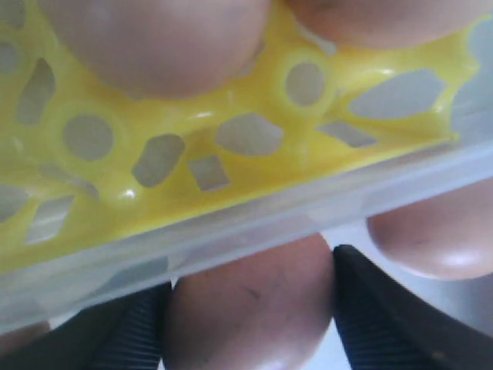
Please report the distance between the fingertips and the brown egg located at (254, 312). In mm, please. 27 mm
